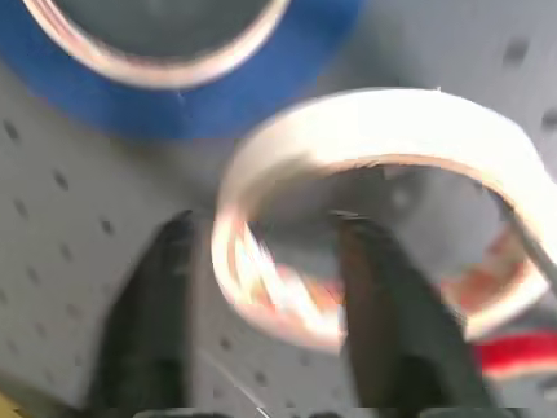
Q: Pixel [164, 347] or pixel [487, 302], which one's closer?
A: Pixel [164, 347]
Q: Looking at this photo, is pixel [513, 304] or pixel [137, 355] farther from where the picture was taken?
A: Pixel [513, 304]
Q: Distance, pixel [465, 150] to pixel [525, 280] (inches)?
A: 1.7 in
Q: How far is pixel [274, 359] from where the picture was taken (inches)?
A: 8.4 in
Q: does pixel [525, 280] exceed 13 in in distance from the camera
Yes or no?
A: No
